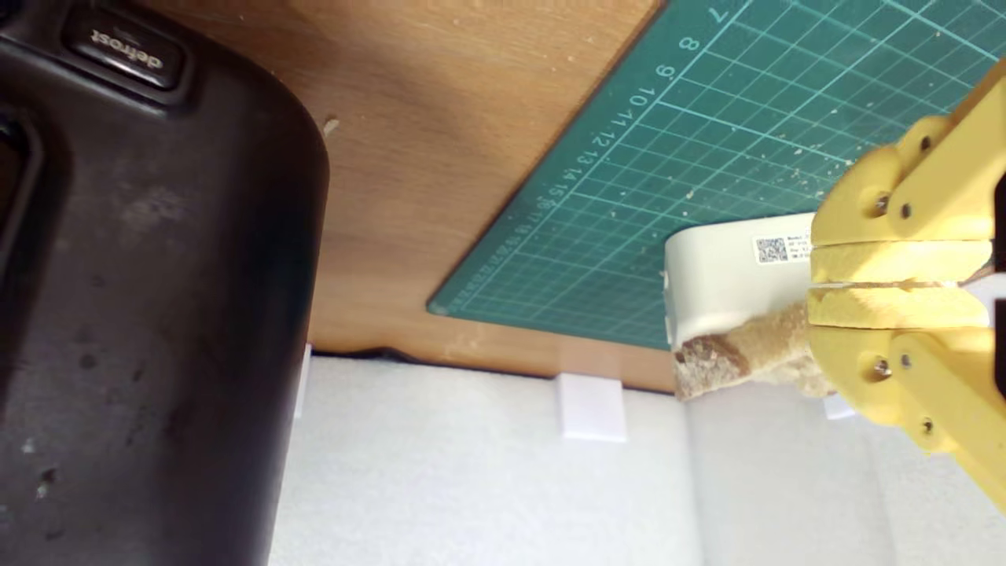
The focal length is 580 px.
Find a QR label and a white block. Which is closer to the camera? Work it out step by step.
QR label: pixel (776, 248), depth ≈ 31.4 cm
White block: pixel (592, 407), depth ≈ 62.4 cm
Compare the depths: 31.4 < 62.4
Closer to the camera: QR label
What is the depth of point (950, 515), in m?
0.404
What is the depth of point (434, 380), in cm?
58.0
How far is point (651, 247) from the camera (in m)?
0.357
